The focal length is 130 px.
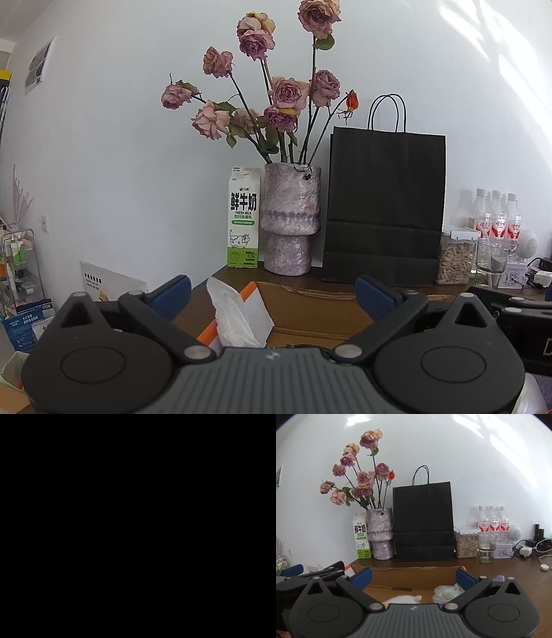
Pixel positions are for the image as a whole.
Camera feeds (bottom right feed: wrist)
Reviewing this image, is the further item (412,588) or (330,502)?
(330,502)

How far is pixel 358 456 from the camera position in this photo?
1.995 ft

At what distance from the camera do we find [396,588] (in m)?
0.341

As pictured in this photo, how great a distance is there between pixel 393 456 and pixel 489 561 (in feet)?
2.272

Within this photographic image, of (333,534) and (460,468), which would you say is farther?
(333,534)

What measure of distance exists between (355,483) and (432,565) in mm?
616

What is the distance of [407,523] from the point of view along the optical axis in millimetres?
541

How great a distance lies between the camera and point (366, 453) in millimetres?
598

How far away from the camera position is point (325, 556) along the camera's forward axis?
0.809m

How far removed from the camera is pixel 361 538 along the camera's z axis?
23.89 inches

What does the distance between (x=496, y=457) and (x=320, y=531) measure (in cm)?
124.9

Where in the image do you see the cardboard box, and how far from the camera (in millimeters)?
[414,577], 329 millimeters

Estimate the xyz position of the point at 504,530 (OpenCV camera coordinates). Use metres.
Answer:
(0.442, -0.037, 0.520)

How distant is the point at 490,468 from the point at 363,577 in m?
0.722

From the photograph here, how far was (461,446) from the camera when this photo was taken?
51.3 cm

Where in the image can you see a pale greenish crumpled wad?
(446, 591)

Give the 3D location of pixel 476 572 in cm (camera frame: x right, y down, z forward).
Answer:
(21.2, 11.7, 39.3)

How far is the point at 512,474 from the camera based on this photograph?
48.8 centimetres

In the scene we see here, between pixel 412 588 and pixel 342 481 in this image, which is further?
pixel 342 481
